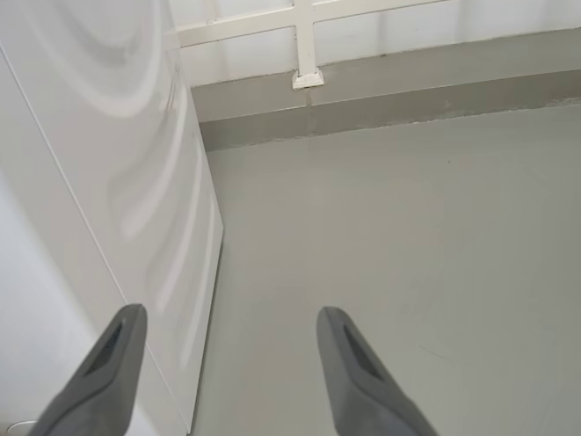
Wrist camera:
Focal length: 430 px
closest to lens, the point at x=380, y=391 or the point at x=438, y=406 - The point at x=380, y=391.
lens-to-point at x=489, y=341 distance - 526 mm.
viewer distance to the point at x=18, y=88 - 213 mm.
